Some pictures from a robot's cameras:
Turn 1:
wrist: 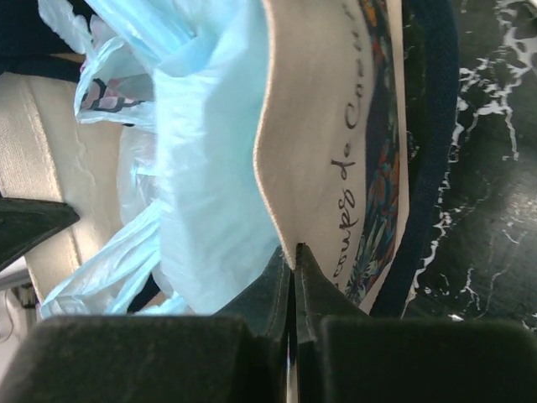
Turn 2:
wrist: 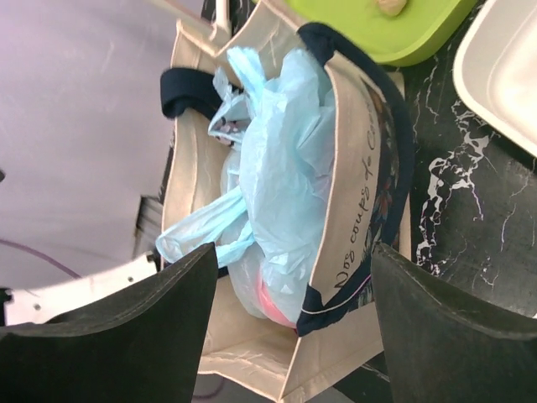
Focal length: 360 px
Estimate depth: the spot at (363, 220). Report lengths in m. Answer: 0.308 m
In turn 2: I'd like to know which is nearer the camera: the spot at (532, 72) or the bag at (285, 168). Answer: the bag at (285, 168)
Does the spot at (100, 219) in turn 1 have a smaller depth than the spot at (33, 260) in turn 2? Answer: yes
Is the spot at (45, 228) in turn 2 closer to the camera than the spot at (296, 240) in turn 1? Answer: no
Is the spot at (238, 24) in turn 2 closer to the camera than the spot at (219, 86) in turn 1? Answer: no
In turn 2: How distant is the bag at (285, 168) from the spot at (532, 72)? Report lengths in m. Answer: 0.314 m
